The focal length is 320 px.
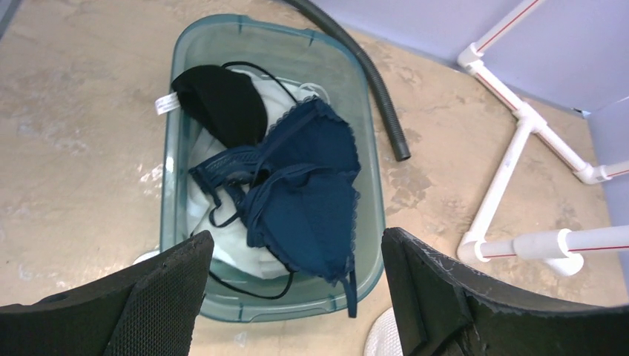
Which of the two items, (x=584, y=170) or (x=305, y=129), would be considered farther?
(x=584, y=170)

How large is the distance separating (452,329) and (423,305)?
2.1cm

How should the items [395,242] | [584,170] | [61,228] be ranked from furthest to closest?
[584,170], [61,228], [395,242]

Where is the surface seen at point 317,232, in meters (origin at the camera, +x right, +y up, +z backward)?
(-0.003, -0.059, -0.366)

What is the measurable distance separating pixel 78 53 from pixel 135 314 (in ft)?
1.501

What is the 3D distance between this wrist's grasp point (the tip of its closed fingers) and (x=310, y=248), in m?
0.211

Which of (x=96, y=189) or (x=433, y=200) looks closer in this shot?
(x=96, y=189)

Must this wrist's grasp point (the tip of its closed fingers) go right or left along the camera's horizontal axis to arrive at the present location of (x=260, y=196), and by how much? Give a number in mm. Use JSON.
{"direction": "left", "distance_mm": 53}

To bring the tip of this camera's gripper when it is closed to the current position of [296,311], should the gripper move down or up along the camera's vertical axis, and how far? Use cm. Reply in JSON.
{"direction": "down", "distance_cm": 10.8}

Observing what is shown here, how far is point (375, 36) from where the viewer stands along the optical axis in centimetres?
60.8

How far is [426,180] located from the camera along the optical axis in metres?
0.543

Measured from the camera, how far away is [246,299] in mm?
331

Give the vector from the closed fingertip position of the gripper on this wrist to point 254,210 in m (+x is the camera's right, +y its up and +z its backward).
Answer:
(-0.059, -0.005, -0.180)

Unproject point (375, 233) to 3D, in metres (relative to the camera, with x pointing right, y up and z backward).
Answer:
(0.068, -0.063, -0.386)

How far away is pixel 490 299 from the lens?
0.068 meters

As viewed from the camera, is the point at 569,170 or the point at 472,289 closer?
the point at 472,289

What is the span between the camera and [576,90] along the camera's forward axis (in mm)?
724

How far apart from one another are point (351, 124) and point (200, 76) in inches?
8.19

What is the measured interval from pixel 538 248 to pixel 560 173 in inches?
15.83

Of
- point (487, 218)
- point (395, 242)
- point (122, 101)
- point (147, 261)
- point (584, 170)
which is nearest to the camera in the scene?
point (147, 261)

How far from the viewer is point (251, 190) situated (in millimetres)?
346

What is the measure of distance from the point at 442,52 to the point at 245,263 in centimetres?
57.0

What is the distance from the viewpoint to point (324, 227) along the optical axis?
14.65 inches

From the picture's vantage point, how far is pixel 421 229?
20.09 inches

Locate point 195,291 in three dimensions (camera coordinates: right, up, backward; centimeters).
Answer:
(-4.8, -4.3, -12.3)

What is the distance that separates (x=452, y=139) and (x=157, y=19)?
20.62 inches

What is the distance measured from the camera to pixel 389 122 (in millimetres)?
531
